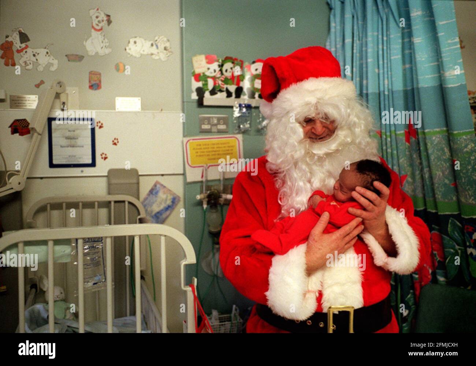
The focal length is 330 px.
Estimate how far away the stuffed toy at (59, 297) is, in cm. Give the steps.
Opposite edges: (43, 274), (68, 319)
Physical size ~ 19.9 cm
Apparent size = sqrt((68 - 43)**2 + (319 - 274)**2) = 51 px
Distance from the camera = focal length * physical size / apparent size = 330 * 19.9 / 51 = 128.8 cm
